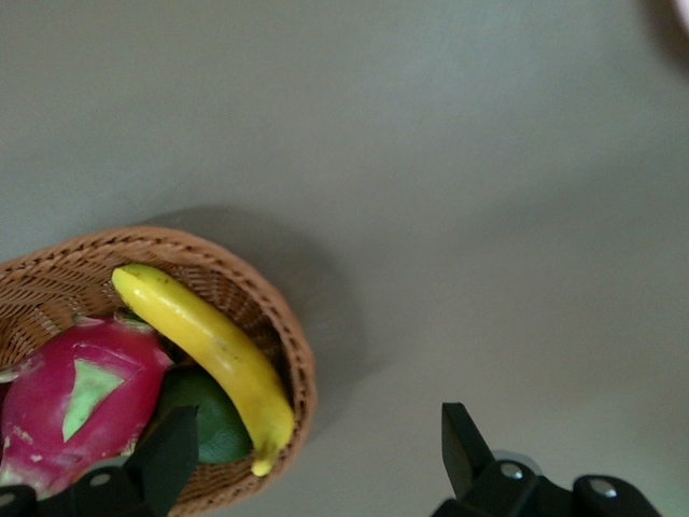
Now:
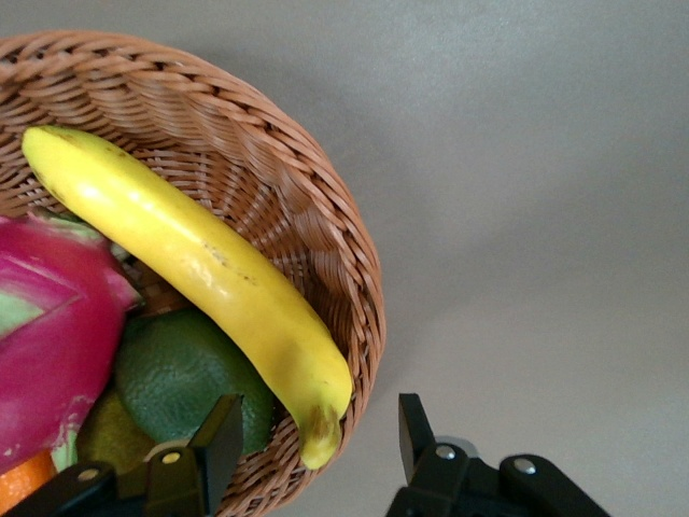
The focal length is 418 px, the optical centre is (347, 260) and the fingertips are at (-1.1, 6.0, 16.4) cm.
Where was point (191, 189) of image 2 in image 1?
[207, 291]
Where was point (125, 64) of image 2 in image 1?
[171, 247]
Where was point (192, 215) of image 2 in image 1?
[206, 318]
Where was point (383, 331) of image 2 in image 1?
[315, 395]
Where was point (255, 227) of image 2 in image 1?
[246, 317]
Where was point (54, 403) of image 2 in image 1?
[126, 428]
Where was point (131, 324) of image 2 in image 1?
[168, 378]
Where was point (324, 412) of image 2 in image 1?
[268, 445]
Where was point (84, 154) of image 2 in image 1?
[145, 285]
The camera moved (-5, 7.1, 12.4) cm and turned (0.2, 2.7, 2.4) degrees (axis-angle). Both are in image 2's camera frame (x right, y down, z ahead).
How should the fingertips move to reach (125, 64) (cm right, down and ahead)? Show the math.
Match in image 1: (171, 247)
Lens distortion: small
Corrected for the turn = (171, 247) rotated by (-0.2, -2.7, -2.4) degrees = (147, 256)
Shift in y = 256 - 64 = 192 px
Pixels from centre = 256 - 260 = -4 px
Depth = (focal length * move down - pixels from centre * move ahead) / shift = (418 * 7.1 - (-4) * 12.4) / 192 = (2967.8 - (-49.6)) / 192 = 3017.4 / 192 = 15.7 cm
Right of the camera ~ -8.4 cm
Down from the camera ~ -7.5 cm
Offset = (right, down, depth) - fingertips = (-8.4, -7.5, 15.7) - (-1.1, 6.0, 16.4) = (-7.3, -13.5, -0.7) cm
Is that point where the fingertips would close? no
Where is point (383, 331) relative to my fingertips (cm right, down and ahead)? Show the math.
Match in image 1: (315, 395)
Lens distortion: small
Corrected for the turn = (315, 395) rotated by (-0.2, -2.7, -2.4) degrees = (301, 399)
Shift in x = 301 - 383 = -82 px
Pixels from centre = 301 - 347 = -46 px
Depth = (focal length * move right - pixels from centre * move ahead) / shift = (418 * (-5) - (-46) * 12.4) / (-82) = (-2090 - (-570.4)) / (-82) = -1519.6 / (-82) = 18.5 cm
Right of the camera = (x - centre x) * depth / focal length = (383 - 347) * 18.5 / 418 = 1.6 cm
Down from the camera = (y - centre y) * depth / focal length = (331 - 260) * 18.5 / 418 = 3.1 cm
Offset = (right, down, depth) - fingertips = (1.6, 3.1, 18.5) - (-1.1, 6.0, 16.4) = (2.7, -2.9, 2.1) cm
Is that point where the fingertips would close? no
